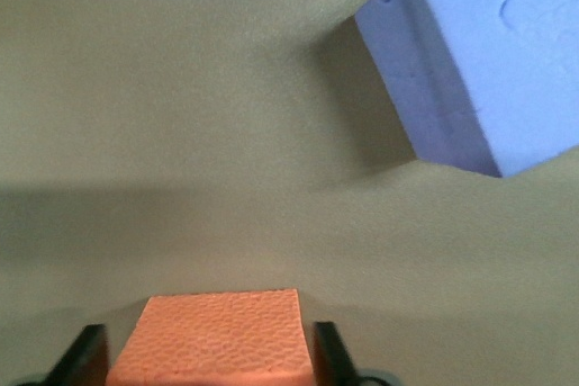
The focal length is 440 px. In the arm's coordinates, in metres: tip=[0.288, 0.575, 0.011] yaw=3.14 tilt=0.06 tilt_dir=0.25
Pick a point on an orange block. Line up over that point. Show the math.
Orange block: pixel (216, 359)
Going straight down, the gripper lands at: (211, 334)
Offset right in the picture ≈ 0.006 m
Offset up in the picture ≈ 0.011 m (measured parallel to the ground, though from here the point appears below the landing spot)
Picture right, in the arm's axes = (cos(yaw), sin(yaw)) = (cos(3.14), sin(3.14)) = (-1.000, 0.002)
Picture up, in the arm's axes = (-sin(yaw), cos(yaw)) = (-0.002, -1.000)
Move = offset right × picture right + offset up × picture up = 0.006 × (-1.000, 0.002) + 0.011 × (-0.002, -1.000) = (-0.006, -0.011) m
Target = tip + move = (0.288, 0.575) + (-0.006, -0.011) = (0.282, 0.564) m
Length of the move = √((-0.006)² + (-0.011)²) = 0.013 m
Lined up before moving (within 0.02 m)? 0.013 < 0.02, so yes
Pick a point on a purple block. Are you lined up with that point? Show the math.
Purple block: pixel (496, 63)
Going straight down, the gripper lands at: (211, 334)
Offset right in the picture ≈ 0.076 m
Offset up in the picture ≈ 0.092 m
Picture right, in the arm's axes = (cos(yaw), sin(yaw)) = (cos(3.14), sin(3.14)) = (-1.000, 0.002)
Picture up, in the arm's axes = (-sin(yaw), cos(yaw)) = (-0.002, -1.000)
Move = offset right × picture right + offset up × picture up = 0.076 × (-1.000, 0.002) + 0.092 × (-0.002, -1.000) = (-0.076, -0.092) m
Target = tip + move = (0.288, 0.575) + (-0.076, -0.092) = (0.212, 0.483) m
Length of the move = √((-0.076)² + (-0.092)²) = 0.119 m
Lined up (within 0.02 m)? 0.119 ≥ 0.02, so no
